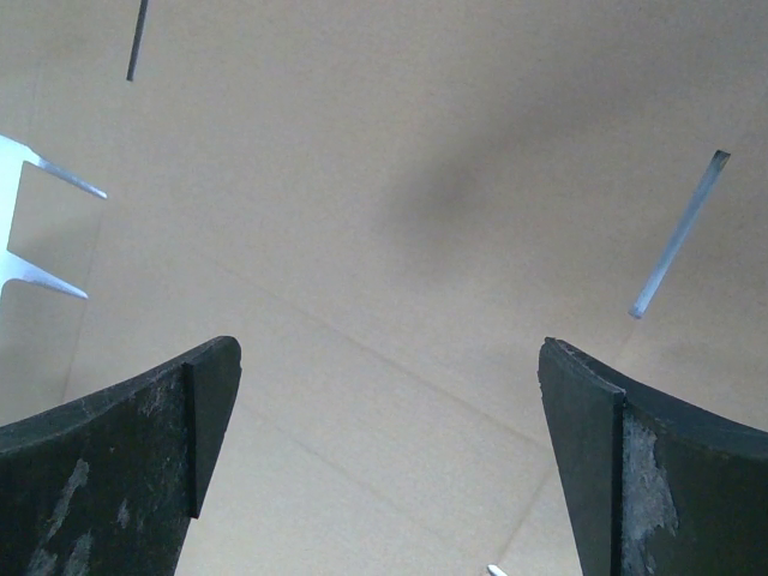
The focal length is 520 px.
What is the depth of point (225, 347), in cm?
13.8
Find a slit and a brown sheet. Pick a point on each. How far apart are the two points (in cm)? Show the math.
Slit: at (676, 234), depth ≈ 17.5 cm
Brown sheet: at (394, 240), depth ≈ 21.3 cm
Gap in the image plane ≈ 9.6 cm
Depth gap = 21.3 − 17.5 = 3.8 cm
Distance = √(gap in the image plane² + depth gap²) = √(9.6² + 3.8²) = 10.3 cm
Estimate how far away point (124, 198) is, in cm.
26.6
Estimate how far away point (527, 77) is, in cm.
18.7
